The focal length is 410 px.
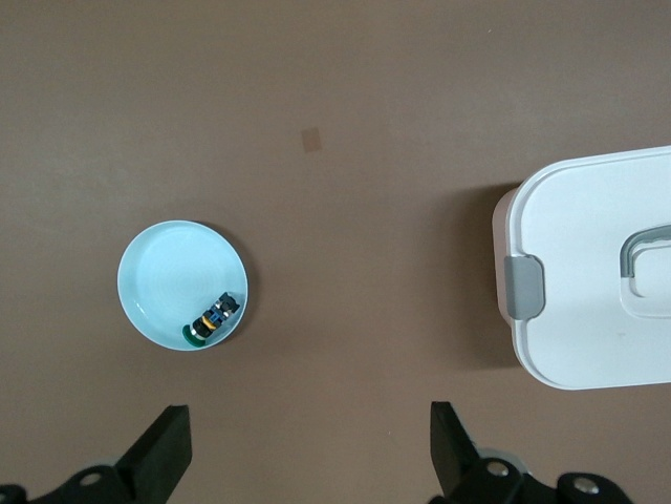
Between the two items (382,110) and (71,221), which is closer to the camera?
(382,110)

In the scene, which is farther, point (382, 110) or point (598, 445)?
point (598, 445)

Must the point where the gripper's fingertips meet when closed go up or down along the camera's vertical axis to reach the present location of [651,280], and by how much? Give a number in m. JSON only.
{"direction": "up", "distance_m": 0.038}

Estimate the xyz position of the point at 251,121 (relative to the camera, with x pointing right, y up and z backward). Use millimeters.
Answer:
(-117, 181, -542)

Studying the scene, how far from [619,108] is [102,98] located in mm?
683

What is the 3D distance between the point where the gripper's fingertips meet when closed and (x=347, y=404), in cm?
45.8

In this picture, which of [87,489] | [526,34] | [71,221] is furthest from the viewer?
[71,221]

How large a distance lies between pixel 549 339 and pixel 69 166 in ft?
2.113

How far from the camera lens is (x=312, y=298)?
1.884 feet

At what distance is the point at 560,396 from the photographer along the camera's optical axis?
0.577 metres

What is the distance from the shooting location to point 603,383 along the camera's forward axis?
411mm

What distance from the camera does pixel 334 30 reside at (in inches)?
20.52

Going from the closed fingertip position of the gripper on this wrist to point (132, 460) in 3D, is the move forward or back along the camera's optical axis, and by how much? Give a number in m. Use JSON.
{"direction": "back", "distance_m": 0.050}

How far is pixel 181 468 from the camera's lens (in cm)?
14.3

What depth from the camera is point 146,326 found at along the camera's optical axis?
1.906 ft

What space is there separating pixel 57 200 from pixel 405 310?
516 millimetres

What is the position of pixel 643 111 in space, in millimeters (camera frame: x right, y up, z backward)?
(391, 186, -518)

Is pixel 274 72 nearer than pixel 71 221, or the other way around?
pixel 274 72

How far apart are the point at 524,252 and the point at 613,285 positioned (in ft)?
0.310

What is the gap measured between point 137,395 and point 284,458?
0.241 m

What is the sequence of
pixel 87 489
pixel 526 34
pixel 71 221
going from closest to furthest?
pixel 87 489 → pixel 526 34 → pixel 71 221

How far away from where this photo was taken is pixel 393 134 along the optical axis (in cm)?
53.7

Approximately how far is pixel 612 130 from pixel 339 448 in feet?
1.903

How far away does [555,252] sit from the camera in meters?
0.395

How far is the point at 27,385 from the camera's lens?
2.013 feet

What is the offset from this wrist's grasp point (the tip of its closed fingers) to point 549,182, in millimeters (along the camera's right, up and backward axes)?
(212, 133, -221)

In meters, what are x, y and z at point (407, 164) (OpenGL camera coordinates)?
(0.091, 0.123, -0.541)
